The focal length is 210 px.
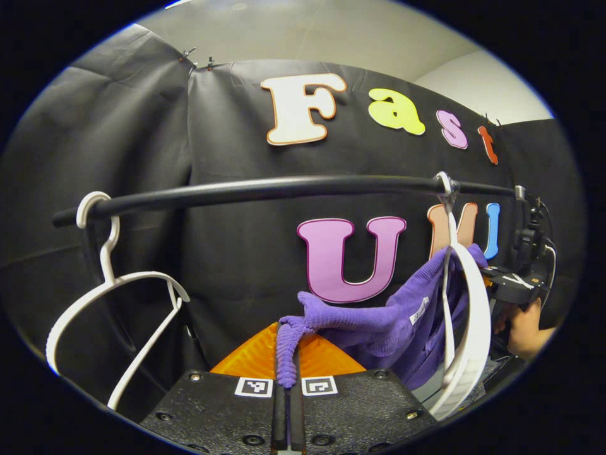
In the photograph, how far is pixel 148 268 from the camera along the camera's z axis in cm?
30.8

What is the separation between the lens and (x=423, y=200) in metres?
0.55

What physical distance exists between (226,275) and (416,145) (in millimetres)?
735

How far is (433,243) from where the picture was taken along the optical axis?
1.786ft

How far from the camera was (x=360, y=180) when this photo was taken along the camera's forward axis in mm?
148

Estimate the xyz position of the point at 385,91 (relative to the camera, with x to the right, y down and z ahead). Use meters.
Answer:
(0.320, -0.566, 0.539)

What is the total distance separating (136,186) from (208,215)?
0.21m

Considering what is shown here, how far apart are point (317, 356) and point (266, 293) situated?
1.416ft

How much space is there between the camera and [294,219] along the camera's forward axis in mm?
510

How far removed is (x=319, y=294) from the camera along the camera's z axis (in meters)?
0.52

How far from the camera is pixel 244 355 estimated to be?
3.35 inches

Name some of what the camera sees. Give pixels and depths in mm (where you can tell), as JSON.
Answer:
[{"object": "purple garment", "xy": [387, 322]}, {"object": "white hanger", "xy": [466, 316]}, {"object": "black rail", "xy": [273, 189], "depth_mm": 130}]

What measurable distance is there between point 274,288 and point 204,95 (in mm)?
728

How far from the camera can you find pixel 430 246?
1.821 feet

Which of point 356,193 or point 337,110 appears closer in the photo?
point 356,193

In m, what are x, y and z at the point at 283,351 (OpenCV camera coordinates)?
(-0.009, 0.076, 0.091)

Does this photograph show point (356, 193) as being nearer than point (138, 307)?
Yes

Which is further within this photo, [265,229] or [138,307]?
[265,229]
